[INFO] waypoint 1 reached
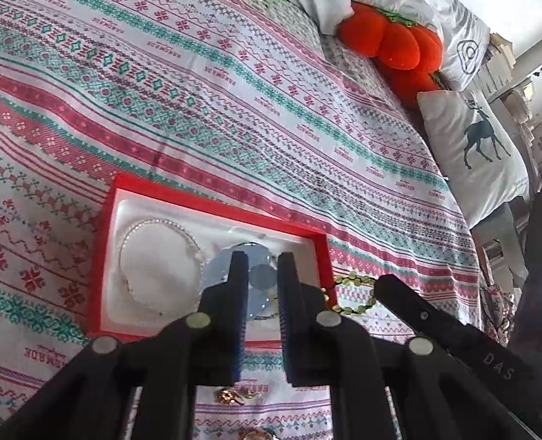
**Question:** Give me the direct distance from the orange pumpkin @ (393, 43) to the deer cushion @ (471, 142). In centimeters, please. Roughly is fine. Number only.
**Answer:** 33

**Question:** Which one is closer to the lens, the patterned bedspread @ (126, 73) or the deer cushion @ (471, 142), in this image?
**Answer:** patterned bedspread

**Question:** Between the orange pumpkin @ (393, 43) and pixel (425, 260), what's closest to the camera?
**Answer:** pixel (425, 260)

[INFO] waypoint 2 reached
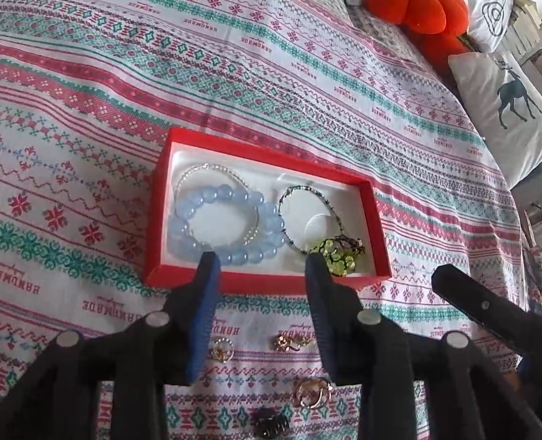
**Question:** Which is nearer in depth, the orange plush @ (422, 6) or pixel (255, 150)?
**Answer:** pixel (255, 150)

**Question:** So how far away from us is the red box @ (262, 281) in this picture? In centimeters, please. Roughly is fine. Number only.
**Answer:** 18

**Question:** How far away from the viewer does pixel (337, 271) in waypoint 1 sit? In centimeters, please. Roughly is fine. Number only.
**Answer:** 32

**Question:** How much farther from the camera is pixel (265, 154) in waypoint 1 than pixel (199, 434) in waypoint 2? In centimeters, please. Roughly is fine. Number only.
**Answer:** 15

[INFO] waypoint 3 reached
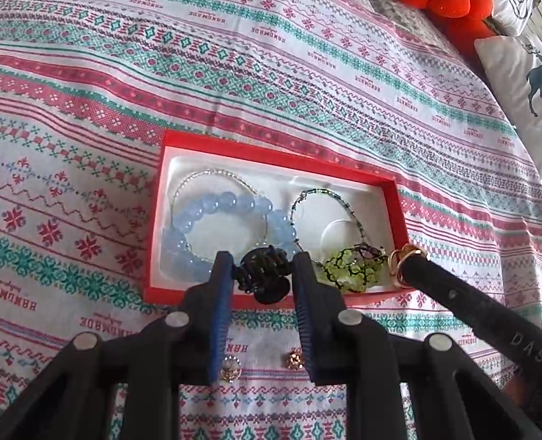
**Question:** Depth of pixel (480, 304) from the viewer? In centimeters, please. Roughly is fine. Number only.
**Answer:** 11

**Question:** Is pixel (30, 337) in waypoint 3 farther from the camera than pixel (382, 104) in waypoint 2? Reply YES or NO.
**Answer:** NO

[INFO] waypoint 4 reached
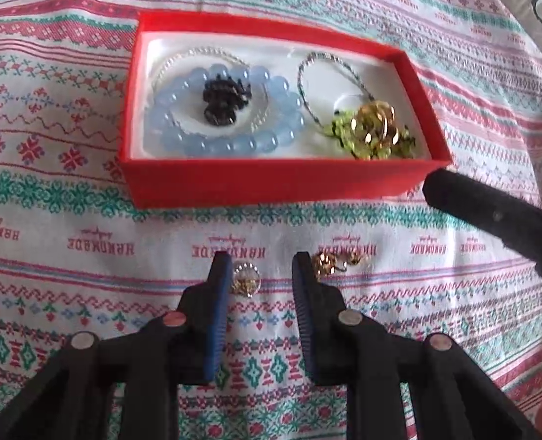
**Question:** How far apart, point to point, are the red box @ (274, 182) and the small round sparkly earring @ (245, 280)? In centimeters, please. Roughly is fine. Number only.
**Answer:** 6

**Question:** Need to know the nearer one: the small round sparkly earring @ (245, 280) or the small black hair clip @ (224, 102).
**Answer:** small black hair clip

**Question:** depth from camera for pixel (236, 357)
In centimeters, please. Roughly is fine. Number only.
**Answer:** 14

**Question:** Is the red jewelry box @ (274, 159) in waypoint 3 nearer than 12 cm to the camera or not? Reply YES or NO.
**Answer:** NO

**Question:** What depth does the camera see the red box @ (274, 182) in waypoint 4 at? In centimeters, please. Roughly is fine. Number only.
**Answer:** 14

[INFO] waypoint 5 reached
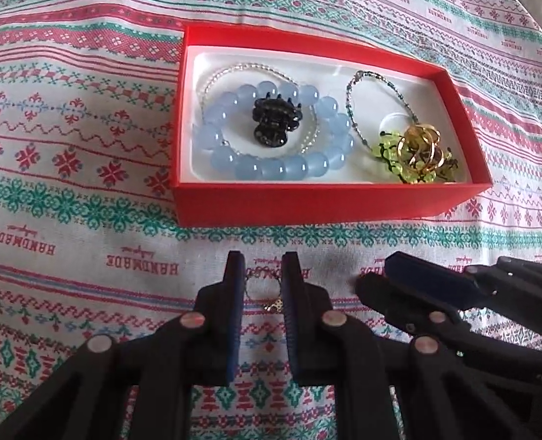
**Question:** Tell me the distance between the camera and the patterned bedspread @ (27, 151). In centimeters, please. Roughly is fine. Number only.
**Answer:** 13

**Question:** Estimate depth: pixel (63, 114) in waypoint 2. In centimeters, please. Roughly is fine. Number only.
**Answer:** 18

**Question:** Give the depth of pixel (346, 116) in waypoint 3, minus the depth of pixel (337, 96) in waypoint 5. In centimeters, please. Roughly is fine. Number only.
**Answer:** 14

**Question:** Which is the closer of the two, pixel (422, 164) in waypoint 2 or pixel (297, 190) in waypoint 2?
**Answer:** pixel (297, 190) in waypoint 2

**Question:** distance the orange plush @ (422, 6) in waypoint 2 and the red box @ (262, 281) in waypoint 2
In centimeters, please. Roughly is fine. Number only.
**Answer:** 77

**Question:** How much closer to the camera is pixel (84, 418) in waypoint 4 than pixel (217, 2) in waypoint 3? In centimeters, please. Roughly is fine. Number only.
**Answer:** 22

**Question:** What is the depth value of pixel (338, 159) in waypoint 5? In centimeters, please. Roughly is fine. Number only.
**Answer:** 14

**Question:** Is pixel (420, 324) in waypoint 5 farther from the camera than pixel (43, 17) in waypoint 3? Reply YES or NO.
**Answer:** NO

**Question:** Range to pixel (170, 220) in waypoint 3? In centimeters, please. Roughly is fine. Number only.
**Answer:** 15

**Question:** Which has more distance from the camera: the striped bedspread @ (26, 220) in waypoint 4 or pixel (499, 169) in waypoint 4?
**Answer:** pixel (499, 169) in waypoint 4

